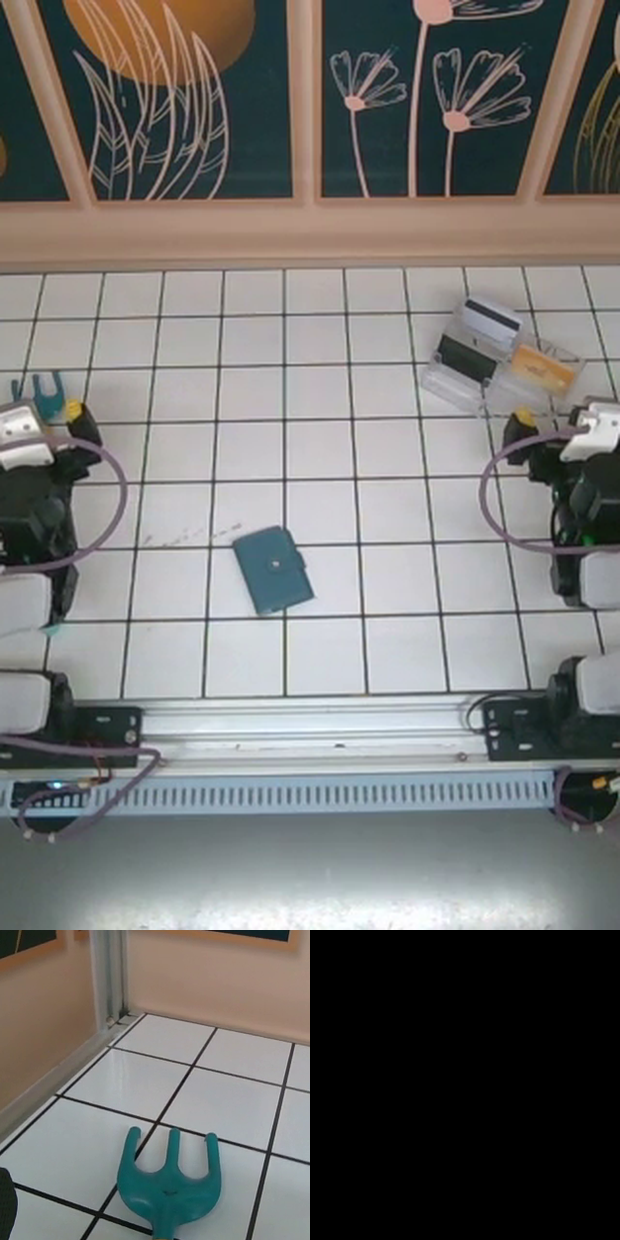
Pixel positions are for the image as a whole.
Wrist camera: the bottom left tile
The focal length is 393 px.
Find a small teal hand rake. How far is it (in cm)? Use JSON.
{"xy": [168, 1176], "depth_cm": 26.9}
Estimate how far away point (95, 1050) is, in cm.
46.1
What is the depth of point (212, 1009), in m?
0.55
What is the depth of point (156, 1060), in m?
0.44
